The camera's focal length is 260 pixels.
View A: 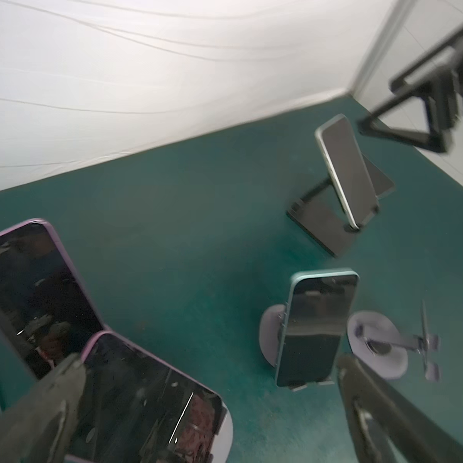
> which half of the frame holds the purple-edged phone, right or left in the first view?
left
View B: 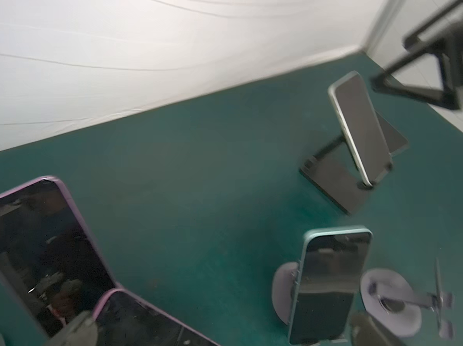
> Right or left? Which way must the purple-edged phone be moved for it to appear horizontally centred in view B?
right
